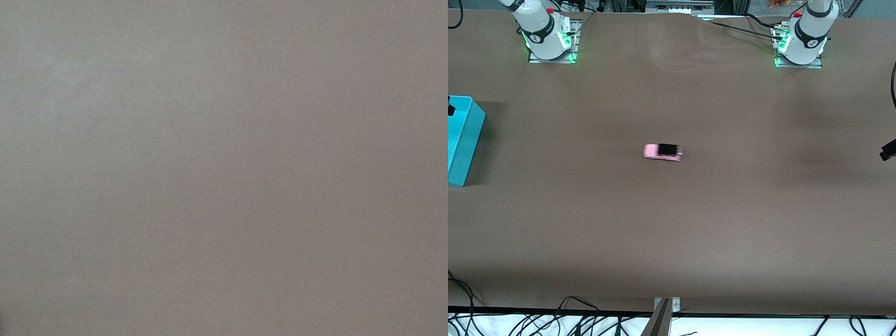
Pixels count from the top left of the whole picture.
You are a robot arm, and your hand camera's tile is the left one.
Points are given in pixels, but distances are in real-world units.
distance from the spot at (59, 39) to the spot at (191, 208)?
20.0 centimetres.

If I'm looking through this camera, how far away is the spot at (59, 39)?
62.8 centimetres.

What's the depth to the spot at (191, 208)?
61.1 centimetres.

